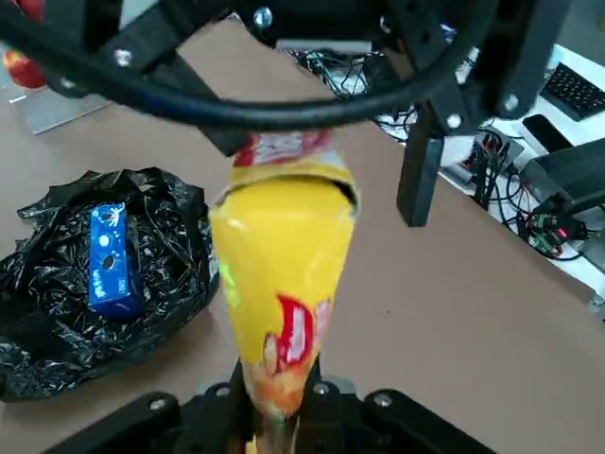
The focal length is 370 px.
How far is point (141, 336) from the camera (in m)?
0.489
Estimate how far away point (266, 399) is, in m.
0.104
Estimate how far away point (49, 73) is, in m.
0.084
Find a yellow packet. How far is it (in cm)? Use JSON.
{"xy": [285, 217], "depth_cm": 7.9}
